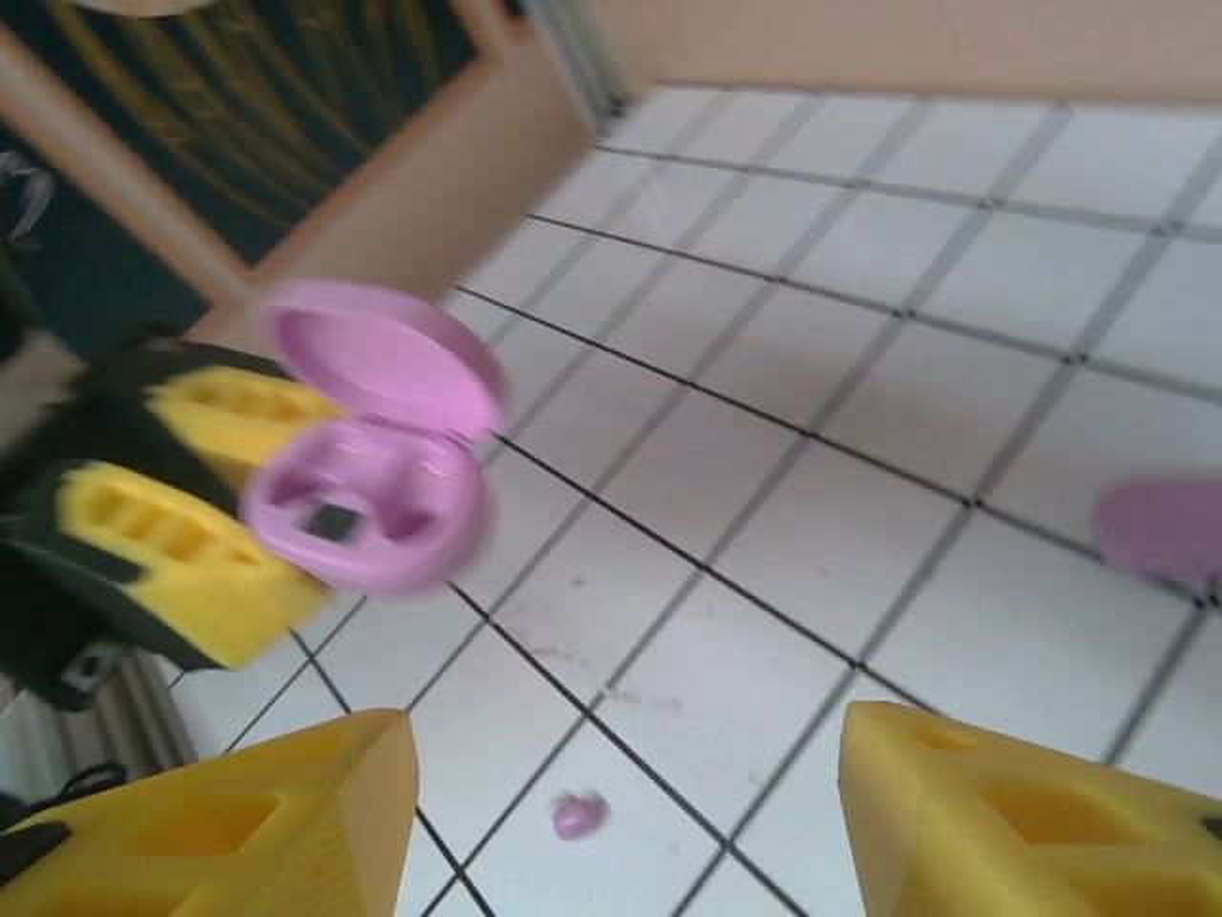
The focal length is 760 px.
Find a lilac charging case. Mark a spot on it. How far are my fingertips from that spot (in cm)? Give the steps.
Where the fingertips would meet: at (627, 744), depth ≈ 9.3 cm
Lilac charging case: at (375, 501), depth ≈ 16.3 cm
Ahead = object depth - fingertip depth = 16.3 - 9.3 = 7.0 cm
Right of the fingertips ≈ -5.3 cm
Down from the fingertips ≈ -2.7 cm
Total distance = √(ahead² + right² + down²) = √(7.0² + (-5.3)² + (-2.7)²) = 9.2 cm
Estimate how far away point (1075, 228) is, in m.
0.439
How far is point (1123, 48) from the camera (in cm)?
45.8
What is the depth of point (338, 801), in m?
0.070
